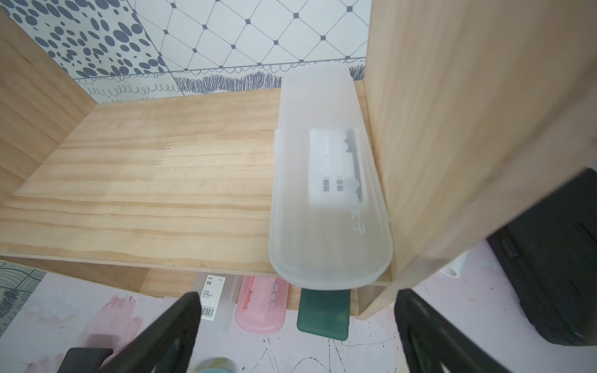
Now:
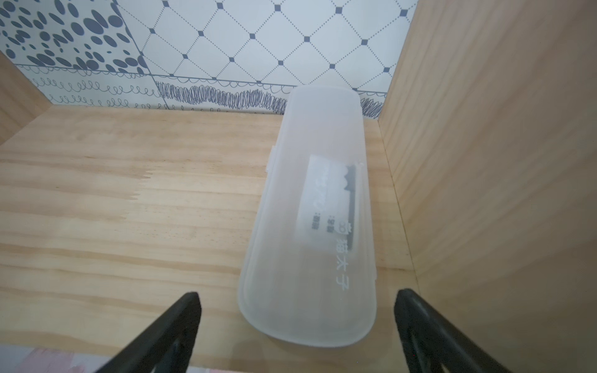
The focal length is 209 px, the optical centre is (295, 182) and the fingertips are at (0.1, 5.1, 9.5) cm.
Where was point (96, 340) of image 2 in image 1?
[139, 254]
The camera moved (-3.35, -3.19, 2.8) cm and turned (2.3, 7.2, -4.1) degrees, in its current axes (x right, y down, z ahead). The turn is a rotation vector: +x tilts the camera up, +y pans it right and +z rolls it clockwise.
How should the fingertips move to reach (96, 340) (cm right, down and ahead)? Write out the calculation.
In image 1: (139, 254)
Lens distortion: small
Corrected for the turn = (139, 254) rotated by (-2.3, -7.2, 4.1) degrees = (85, 259)
Shift in y = 259 - 340 = -81 px
Pixels from centre = 259 - 182 = 77 px
Depth = (focal length · move down - pixels from centre · move ahead) / shift = (209 · (-3.19) - 77 · 2.8) / (-81) = (-666.71 - 215.6) / (-81) = -882.31 / (-81) = 10.9 cm
Right of the camera ≈ -10.4 cm
Down from the camera ≈ 7.7 cm
From the fingertips = (right, down, depth) - fingertips = (-10.4, 7.7, 10.9) - (0.1, 5.1, 9.5) = (-10.5, 2.6, 1.4) cm
Is that point where the fingertips would close? no
